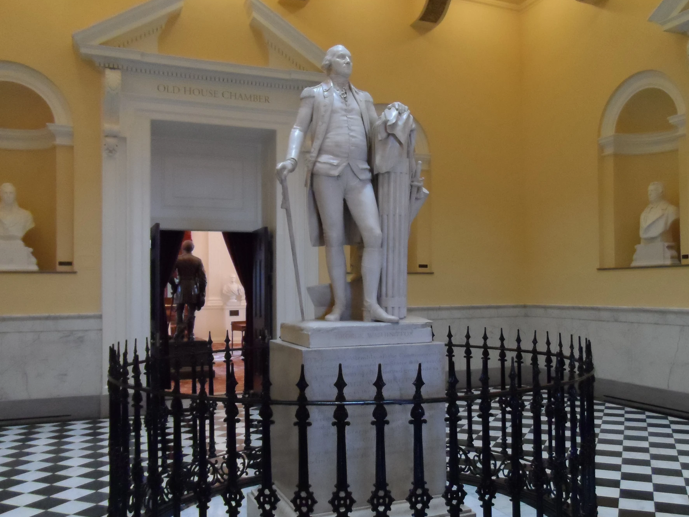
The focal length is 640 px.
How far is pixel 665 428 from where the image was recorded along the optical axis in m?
6.54

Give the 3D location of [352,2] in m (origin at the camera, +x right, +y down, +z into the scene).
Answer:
(0.11, -3.56, 8.99)

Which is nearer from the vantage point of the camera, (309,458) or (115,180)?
(309,458)

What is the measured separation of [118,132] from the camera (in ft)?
24.9

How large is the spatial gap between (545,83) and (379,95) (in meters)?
2.51

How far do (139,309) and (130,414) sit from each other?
150 cm

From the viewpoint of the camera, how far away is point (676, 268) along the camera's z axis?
7158 millimetres

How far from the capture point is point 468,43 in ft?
31.4

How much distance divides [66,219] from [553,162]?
21.6 feet

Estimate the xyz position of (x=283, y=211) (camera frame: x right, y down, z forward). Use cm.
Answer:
(-78, -60, 829)

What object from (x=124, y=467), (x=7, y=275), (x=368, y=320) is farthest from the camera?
(x=7, y=275)

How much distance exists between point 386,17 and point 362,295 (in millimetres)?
6344

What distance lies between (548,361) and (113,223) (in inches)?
213

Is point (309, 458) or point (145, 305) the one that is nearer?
point (309, 458)

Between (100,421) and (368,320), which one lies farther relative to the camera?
(100,421)

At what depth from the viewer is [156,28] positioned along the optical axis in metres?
7.78

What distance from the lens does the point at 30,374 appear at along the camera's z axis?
23.9ft

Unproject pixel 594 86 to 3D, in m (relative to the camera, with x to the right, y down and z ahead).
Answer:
(3.33, -2.29, 8.42)

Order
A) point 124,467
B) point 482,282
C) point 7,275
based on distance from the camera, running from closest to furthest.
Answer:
1. point 124,467
2. point 7,275
3. point 482,282

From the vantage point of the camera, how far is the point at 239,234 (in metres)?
9.47

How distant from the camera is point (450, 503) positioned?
2712mm

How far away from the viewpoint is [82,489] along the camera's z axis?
16.2ft

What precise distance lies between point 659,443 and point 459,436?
6.28ft
